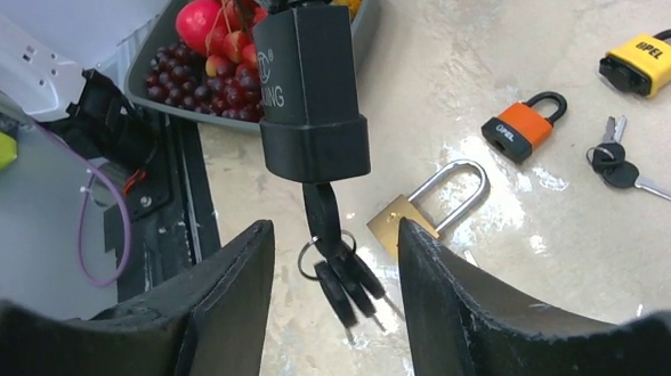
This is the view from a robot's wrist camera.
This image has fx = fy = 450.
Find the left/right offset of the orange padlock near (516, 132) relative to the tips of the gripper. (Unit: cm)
15.4 cm right.
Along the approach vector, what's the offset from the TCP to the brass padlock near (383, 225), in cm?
14.7 cm.
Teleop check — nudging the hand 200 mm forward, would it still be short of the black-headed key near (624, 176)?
No.
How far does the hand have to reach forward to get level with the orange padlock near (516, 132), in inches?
7.6 in.
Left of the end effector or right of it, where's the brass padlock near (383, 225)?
Right.
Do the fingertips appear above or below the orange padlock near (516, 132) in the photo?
Below.
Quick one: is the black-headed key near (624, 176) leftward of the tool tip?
No.
